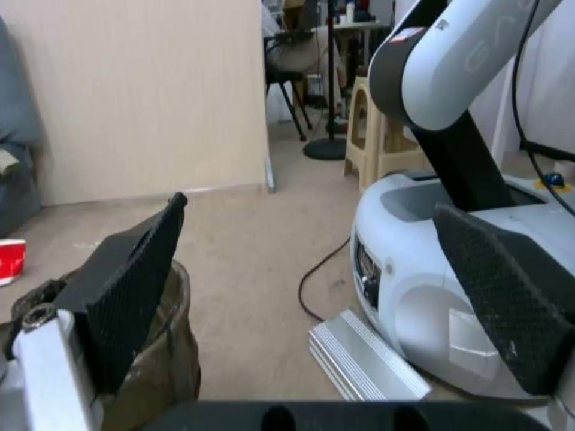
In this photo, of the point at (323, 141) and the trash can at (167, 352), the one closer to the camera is the trash can at (167, 352).
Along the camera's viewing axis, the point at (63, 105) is 137 cm out.
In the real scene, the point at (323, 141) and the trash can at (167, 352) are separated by 189 cm, point to point.
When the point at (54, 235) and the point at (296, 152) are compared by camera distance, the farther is the point at (296, 152).
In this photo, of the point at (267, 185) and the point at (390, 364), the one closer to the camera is the point at (390, 364).
